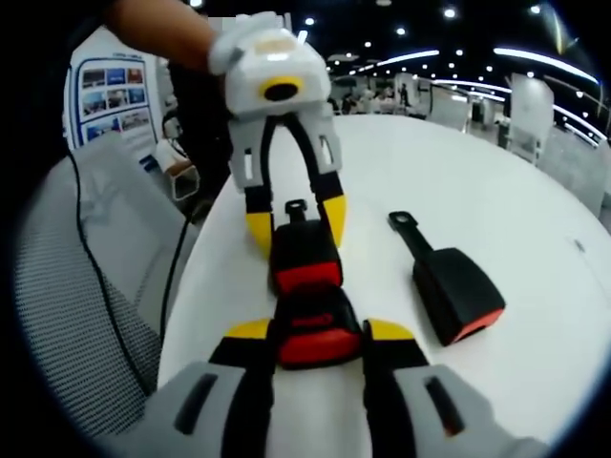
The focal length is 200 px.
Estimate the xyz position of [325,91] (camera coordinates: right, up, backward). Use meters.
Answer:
(0.009, 0.102, -0.117)

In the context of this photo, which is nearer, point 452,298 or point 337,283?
point 452,298

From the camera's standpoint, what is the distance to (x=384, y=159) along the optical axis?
1.286ft

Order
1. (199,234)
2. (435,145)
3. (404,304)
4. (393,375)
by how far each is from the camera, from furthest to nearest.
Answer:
(435,145), (199,234), (404,304), (393,375)

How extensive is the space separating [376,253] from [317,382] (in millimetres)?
122

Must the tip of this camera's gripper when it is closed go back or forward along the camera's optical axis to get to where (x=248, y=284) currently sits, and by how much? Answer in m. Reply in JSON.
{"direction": "forward", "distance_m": 0.037}

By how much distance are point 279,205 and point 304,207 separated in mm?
42

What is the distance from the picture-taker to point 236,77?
0.303ft

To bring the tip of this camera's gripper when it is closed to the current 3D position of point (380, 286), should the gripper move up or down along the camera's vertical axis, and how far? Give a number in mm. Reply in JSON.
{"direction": "up", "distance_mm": 20}

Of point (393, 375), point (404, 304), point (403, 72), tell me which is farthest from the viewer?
point (403, 72)

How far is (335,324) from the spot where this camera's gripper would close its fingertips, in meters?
0.029

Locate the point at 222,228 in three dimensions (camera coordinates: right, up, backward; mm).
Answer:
(-112, 6, -237)

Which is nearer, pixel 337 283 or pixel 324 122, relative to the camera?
pixel 337 283

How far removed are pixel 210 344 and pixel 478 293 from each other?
0.189m

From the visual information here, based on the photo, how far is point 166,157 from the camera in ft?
3.733

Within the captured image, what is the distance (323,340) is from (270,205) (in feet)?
0.379

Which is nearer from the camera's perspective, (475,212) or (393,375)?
(393,375)

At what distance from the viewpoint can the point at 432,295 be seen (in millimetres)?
115

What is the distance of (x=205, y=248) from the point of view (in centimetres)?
20.8

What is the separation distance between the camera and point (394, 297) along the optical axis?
139 mm

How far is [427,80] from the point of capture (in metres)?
3.696

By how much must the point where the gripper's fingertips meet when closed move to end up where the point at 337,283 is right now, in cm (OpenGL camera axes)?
(1.3, 2.8, -0.8)

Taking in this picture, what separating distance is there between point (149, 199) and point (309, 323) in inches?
8.97

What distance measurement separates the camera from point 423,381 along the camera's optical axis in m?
0.047

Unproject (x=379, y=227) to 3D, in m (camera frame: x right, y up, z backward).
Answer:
(0.073, 0.006, -0.209)

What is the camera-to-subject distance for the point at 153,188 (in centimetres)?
19.2

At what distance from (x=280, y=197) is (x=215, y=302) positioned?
0.598ft
